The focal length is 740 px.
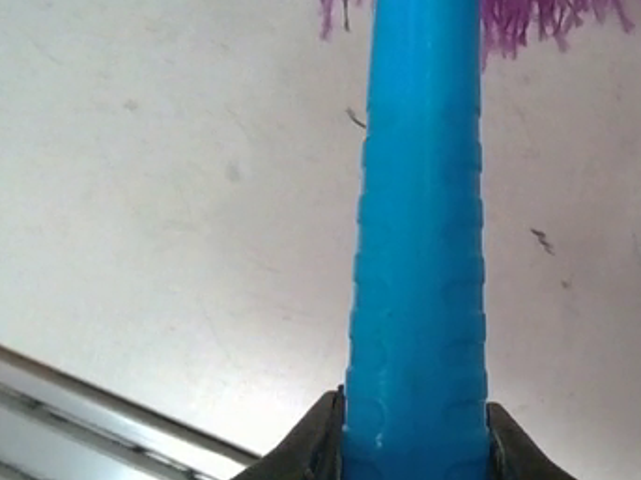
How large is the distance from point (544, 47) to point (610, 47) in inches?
0.89

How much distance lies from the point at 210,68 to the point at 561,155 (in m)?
0.143

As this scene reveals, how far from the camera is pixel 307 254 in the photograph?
28.8 centimetres

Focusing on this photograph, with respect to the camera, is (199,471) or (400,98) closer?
(400,98)

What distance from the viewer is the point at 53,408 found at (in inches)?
12.68

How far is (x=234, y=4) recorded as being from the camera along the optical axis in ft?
1.020

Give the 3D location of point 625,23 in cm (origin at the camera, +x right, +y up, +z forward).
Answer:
(10.6, 7.6, 25.5)

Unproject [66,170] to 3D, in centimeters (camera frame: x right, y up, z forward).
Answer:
(-10.4, 2.8, 33.1)

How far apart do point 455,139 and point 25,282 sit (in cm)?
26.2

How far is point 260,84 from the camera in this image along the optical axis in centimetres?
30.3

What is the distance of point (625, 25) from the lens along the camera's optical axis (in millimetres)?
255

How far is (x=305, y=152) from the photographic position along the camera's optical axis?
0.961ft

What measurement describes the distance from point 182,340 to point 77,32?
0.451 ft

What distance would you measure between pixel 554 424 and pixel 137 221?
18.4cm

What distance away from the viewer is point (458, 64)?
12.1 centimetres

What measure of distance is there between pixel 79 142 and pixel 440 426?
263 mm

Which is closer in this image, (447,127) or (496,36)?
(447,127)

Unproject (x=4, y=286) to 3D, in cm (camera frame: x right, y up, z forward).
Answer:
(-13.3, -2.1, 33.6)

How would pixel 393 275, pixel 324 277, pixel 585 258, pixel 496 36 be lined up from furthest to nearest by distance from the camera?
pixel 324 277 > pixel 585 258 > pixel 496 36 > pixel 393 275

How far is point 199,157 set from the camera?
309mm

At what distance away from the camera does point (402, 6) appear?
0.407 ft

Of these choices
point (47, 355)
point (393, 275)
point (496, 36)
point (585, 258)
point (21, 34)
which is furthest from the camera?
point (21, 34)

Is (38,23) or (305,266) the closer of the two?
(305,266)
